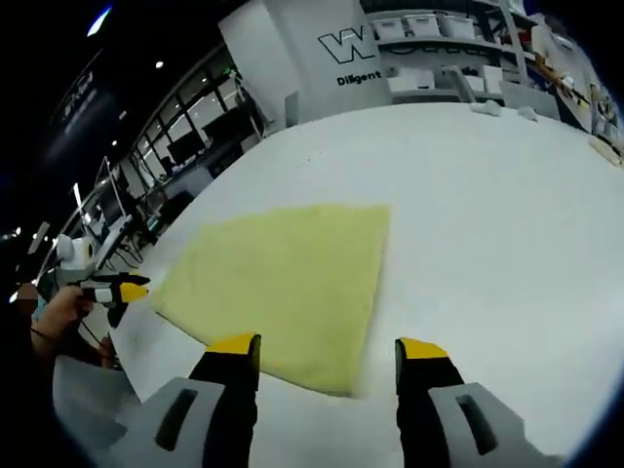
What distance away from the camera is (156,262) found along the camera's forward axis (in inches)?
15.83

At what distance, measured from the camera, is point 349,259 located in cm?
21.4

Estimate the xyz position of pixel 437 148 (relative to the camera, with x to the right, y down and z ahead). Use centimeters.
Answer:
(22.9, -19.3, 33.5)

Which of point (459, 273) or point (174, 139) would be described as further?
point (174, 139)

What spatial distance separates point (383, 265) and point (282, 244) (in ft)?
0.450

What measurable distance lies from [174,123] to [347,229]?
16.642 feet

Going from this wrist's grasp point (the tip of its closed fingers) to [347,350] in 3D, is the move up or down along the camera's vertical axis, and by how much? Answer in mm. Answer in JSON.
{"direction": "down", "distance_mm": 29}

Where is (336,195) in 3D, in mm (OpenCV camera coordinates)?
(21, -77, 316)

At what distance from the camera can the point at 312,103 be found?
85.11 inches

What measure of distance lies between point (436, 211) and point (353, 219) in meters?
0.106

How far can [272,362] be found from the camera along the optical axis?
0.157 metres

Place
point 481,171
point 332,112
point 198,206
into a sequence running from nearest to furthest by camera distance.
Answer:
point 481,171, point 198,206, point 332,112

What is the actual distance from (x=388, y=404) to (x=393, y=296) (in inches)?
3.62

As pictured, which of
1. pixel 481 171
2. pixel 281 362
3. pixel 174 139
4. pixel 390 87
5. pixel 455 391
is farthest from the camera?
pixel 174 139

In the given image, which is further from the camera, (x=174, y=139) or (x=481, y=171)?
(x=174, y=139)

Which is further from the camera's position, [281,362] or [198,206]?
[198,206]

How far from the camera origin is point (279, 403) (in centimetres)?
12.9

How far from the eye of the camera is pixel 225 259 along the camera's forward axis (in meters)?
0.288

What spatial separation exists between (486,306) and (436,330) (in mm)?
51

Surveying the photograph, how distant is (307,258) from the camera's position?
0.235 meters

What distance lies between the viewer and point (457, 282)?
0.506ft

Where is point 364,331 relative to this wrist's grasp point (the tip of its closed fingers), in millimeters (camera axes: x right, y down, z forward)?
(22, 15, 28)

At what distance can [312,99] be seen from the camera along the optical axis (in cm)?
212.3

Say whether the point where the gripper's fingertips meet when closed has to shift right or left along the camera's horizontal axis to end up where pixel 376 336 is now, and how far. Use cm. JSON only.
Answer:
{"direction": "right", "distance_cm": 3.1}

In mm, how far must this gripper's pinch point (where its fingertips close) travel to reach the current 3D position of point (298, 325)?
64

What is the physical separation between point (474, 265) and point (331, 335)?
0.148 m

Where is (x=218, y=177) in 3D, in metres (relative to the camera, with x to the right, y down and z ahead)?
(-0.423, -0.270, 0.727)
